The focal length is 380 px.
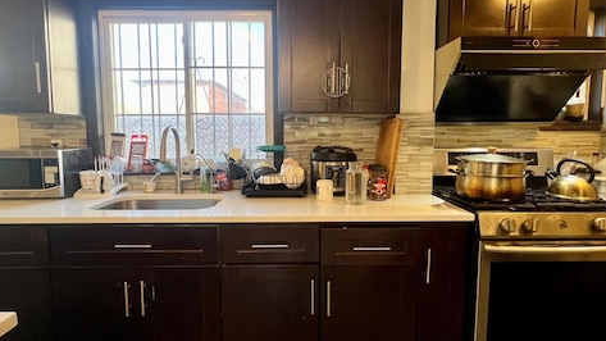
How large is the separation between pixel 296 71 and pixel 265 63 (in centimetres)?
48

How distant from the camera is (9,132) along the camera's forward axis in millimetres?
2510

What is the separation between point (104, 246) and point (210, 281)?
52 cm

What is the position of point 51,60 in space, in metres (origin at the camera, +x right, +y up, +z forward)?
(-1.38, 0.61, 2.12)

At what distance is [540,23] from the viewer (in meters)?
2.05

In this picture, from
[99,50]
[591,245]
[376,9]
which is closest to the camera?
[591,245]

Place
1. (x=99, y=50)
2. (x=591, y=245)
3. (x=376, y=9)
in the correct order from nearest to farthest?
(x=591, y=245)
(x=376, y=9)
(x=99, y=50)

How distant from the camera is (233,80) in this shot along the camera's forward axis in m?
2.57

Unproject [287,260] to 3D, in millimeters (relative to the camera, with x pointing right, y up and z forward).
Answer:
(-71, -423, 1809)

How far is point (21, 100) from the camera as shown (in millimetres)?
2108

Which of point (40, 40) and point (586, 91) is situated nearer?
point (40, 40)

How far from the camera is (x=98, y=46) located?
2495 mm

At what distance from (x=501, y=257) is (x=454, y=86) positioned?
959mm

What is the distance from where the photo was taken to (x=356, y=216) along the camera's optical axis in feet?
5.85

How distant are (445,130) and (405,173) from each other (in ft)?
1.45

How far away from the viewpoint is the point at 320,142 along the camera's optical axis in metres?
2.48

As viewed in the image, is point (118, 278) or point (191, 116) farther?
point (191, 116)

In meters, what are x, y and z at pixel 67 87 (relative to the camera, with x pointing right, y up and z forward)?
(-1.40, 0.49, 2.28)

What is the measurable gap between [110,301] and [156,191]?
839 mm

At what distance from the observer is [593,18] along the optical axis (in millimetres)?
2493

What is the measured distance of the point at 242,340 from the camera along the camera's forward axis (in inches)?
72.9

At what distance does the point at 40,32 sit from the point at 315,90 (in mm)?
1518
